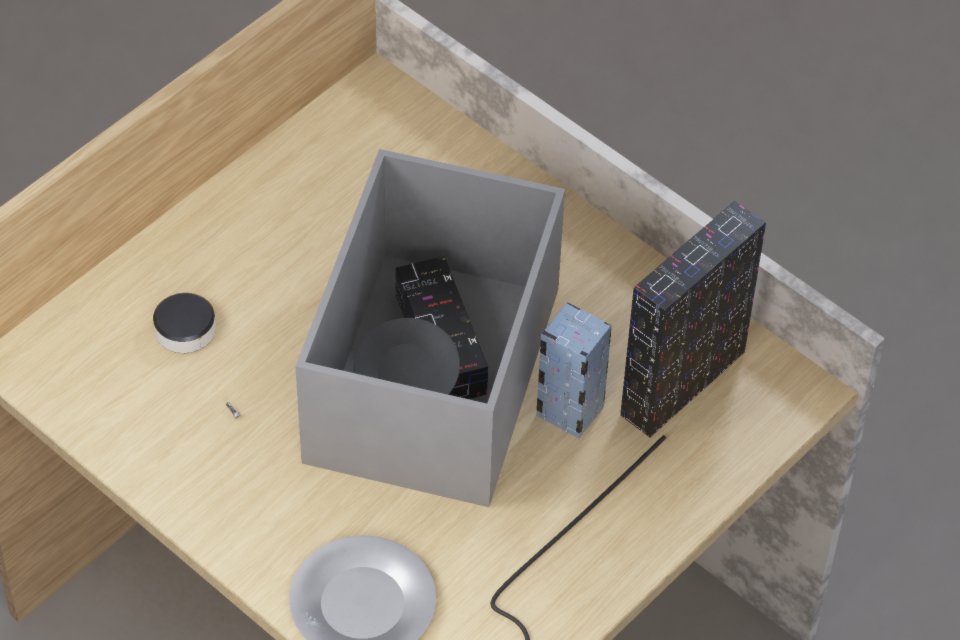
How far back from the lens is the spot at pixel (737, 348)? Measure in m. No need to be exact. 3.6
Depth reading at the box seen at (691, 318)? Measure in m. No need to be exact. 3.4
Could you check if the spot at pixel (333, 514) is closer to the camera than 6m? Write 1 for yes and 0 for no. 1
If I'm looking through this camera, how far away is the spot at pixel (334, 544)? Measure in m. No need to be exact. 3.4
